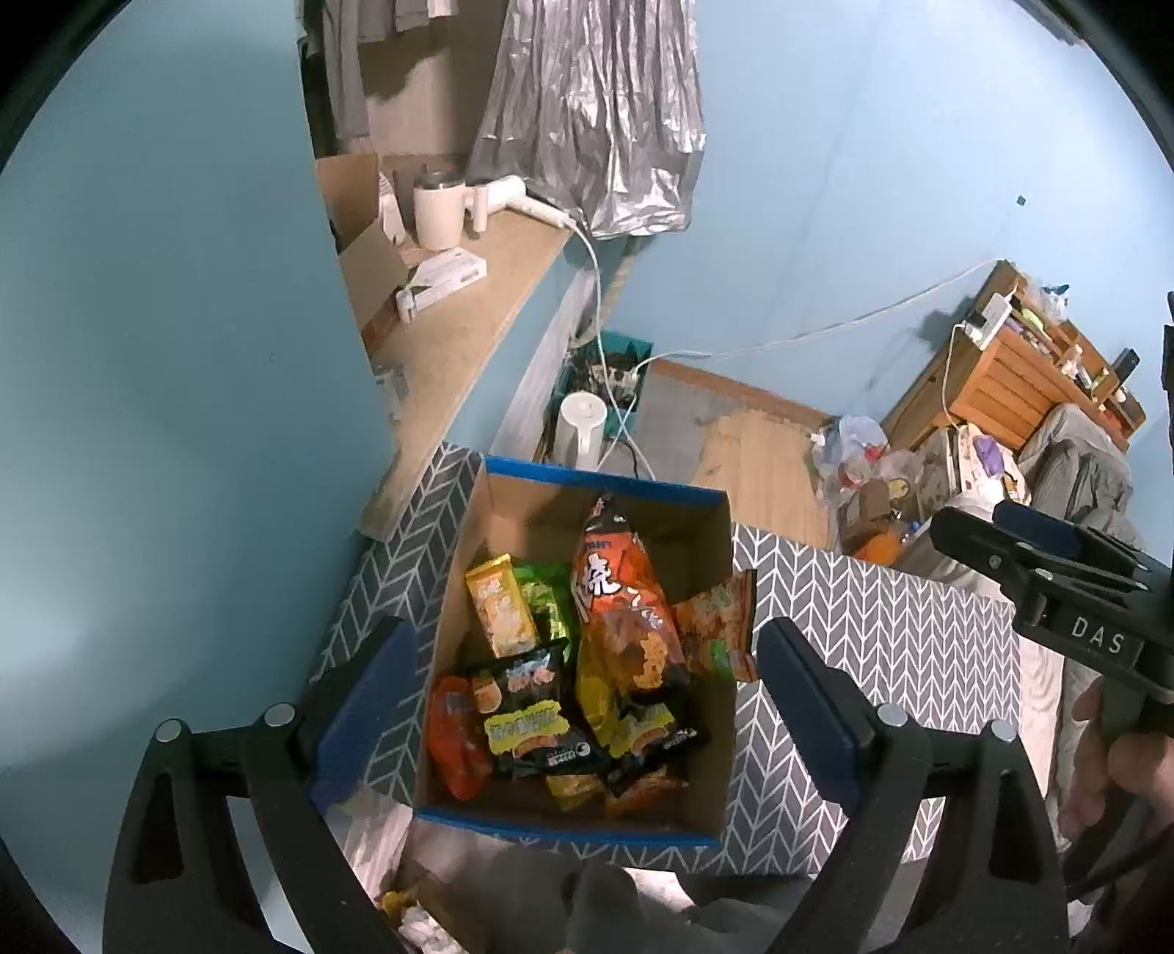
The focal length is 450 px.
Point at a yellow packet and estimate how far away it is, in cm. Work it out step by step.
Location: (502, 606)
Edges: (476, 617), (524, 599)
Size in the image = √((524 - 476)² + (617 - 599)²) = 51 px
True size ≈ 4.2 cm
Distance from the camera = focal length · true size / size in the image = 450 · 4.2 / 51 = 37.1 cm
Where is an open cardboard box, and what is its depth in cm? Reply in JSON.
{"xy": [587, 479], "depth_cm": 38.5}
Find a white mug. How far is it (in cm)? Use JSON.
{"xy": [437, 213], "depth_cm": 59.9}
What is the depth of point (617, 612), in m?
0.294
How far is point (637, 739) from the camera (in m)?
0.309
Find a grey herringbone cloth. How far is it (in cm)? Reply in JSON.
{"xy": [866, 623], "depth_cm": 44.2}
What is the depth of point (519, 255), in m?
0.674
